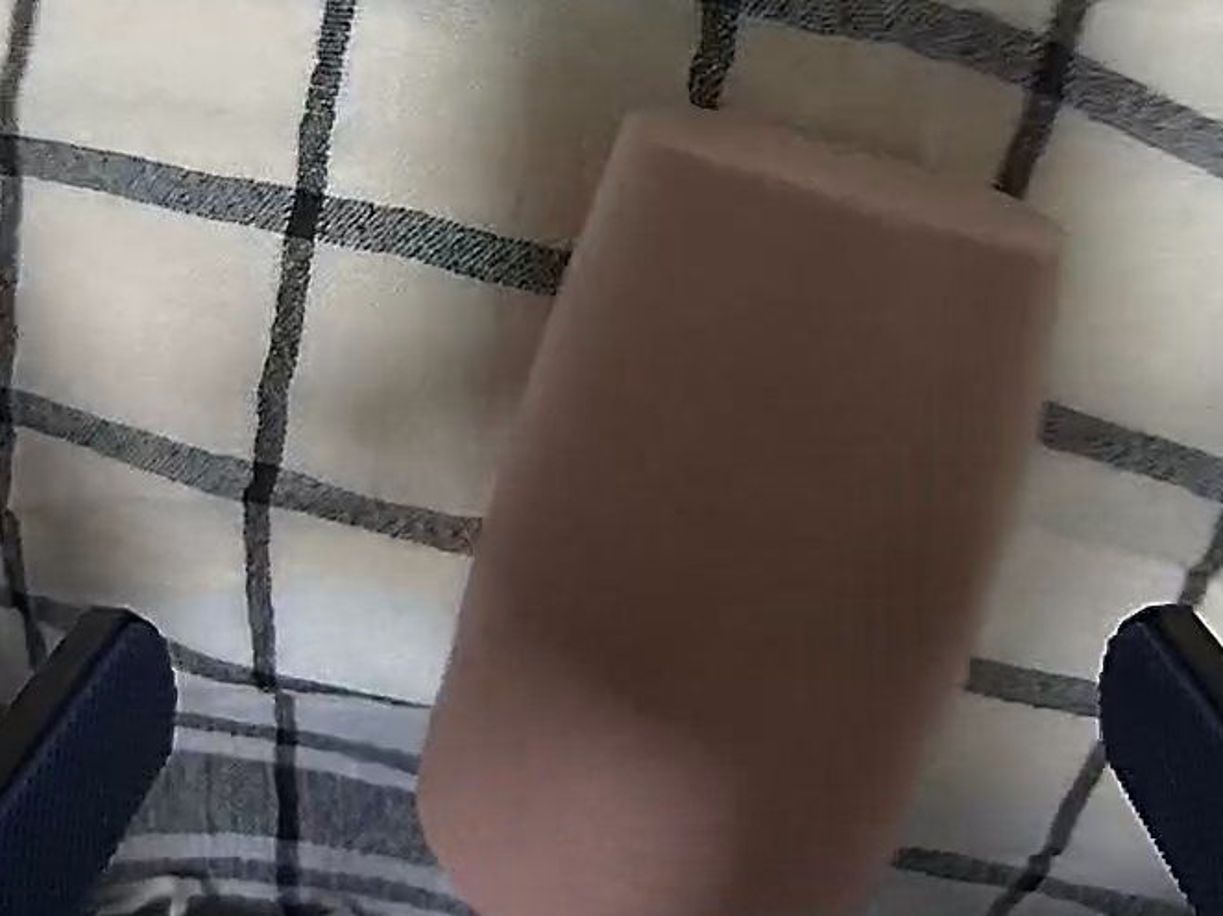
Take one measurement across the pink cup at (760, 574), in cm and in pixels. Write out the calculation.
Physical size ≈ 6.2 cm
Edges: (493, 495), (974, 638)
Size in the image = √((974 − 493)² + (638 − 495)²) = 502 px
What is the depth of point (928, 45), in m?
0.160
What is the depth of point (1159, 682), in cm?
9.5
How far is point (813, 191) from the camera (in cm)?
11.5
